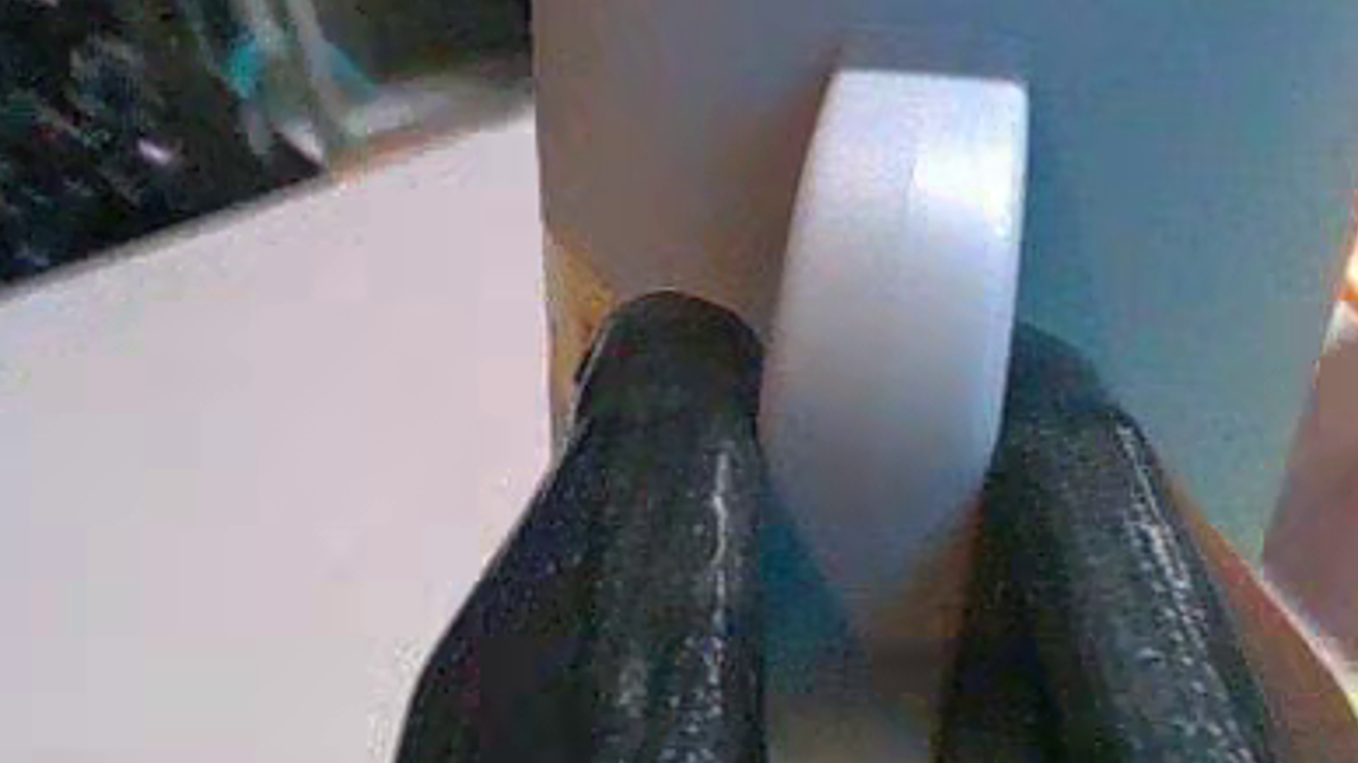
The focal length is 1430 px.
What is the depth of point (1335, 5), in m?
0.097
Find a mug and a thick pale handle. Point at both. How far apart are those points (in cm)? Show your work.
Mug: pixel (964, 19), depth ≈ 9.0 cm
Thick pale handle: pixel (894, 316), depth ≈ 7.4 cm
Offset across the image ≈ 1.9 cm
Depth offset = 9.0 - 7.4 = 1.6 cm
Straight-line distance = √(offset across the image² + depth offset²) = √(1.9² + 1.6²) = 2.5 cm
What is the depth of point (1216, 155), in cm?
9.8
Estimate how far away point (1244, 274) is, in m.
0.107
